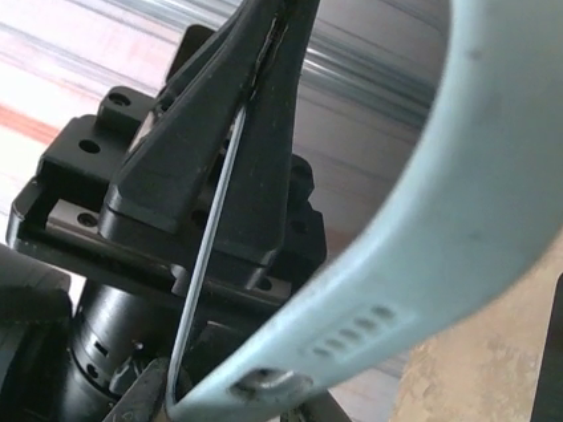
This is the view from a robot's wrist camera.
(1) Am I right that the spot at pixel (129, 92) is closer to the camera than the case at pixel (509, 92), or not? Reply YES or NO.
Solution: NO
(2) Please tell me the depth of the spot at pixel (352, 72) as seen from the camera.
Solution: 75.8 cm
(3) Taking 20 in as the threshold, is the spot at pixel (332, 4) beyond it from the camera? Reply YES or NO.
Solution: YES
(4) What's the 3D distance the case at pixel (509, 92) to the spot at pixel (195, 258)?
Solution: 10.6 cm
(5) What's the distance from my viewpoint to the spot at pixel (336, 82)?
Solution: 76.1 cm
